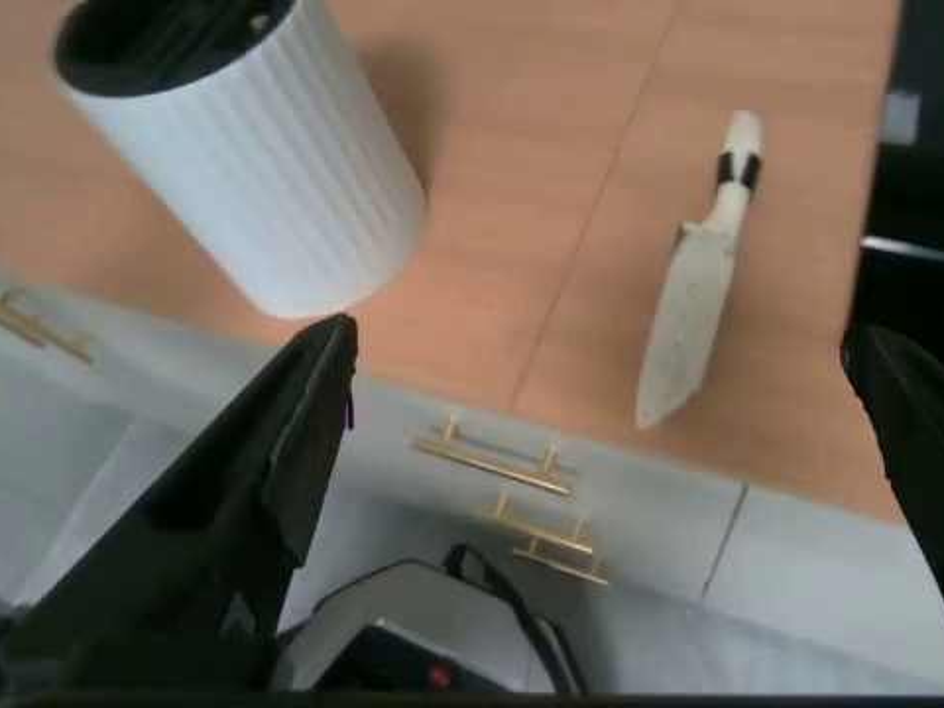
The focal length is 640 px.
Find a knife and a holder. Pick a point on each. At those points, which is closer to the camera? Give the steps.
Knife: pixel (697, 295), depth ≈ 43.6 cm
Holder: pixel (246, 158), depth ≈ 33.2 cm
Compare the depths: 33.2 < 43.6
Closer: holder
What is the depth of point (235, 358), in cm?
54.7
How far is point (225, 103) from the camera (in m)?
0.307
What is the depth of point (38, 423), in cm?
121.9
